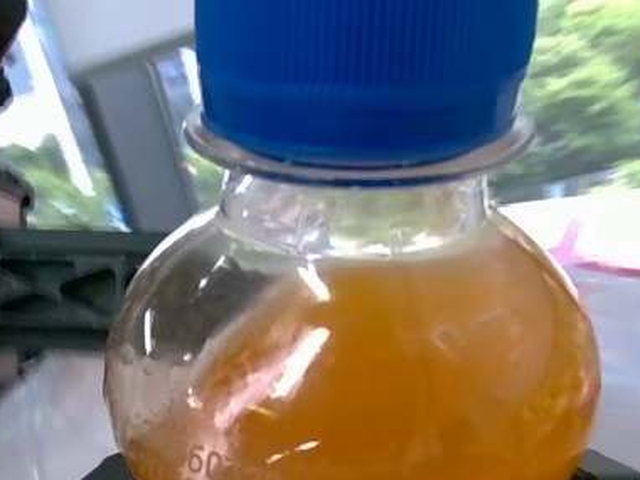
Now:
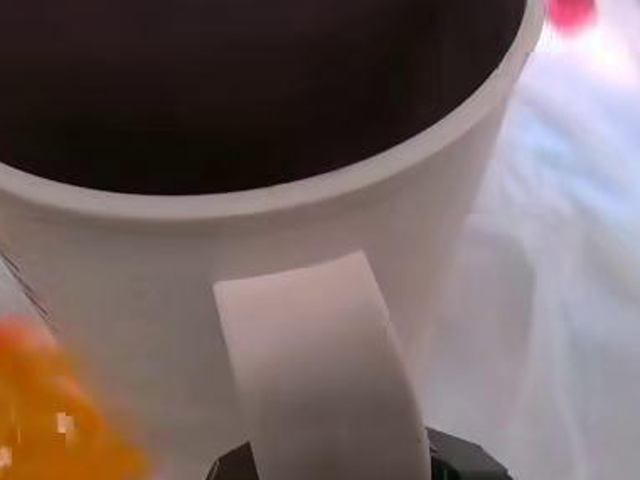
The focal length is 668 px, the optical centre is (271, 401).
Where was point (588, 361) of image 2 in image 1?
out of view
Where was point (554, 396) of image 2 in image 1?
out of view
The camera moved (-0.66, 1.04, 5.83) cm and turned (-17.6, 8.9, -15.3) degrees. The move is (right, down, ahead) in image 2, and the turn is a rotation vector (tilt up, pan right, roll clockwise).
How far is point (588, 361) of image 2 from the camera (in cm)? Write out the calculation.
Same point in image 1: out of view, so can't triangulate
Estimated depth ≈ 21.8 cm
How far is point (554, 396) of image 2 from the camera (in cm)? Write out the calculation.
Same point in image 1: out of view, so can't triangulate
Estimated depth ≈ 21.1 cm
